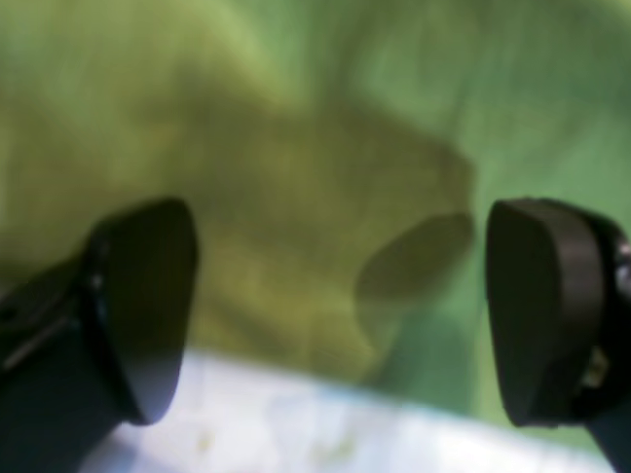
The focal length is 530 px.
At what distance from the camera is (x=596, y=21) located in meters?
0.114

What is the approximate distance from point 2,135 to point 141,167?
0.025 metres

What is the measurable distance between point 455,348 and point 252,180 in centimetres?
5.9

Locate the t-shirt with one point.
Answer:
(301, 55)

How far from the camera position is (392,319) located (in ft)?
0.381

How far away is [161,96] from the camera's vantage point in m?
0.106

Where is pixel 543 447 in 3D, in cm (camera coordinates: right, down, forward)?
(5.6, 5.2, 12.4)

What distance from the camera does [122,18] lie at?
0.337ft

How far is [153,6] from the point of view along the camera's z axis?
104 millimetres

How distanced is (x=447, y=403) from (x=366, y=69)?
76 mm

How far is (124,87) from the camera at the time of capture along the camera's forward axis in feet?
0.344

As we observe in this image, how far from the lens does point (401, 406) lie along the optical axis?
0.117m

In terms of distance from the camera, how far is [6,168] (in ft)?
0.340

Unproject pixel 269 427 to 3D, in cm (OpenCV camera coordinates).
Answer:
(-1.0, 4.1, 11.2)

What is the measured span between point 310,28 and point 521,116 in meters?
0.051
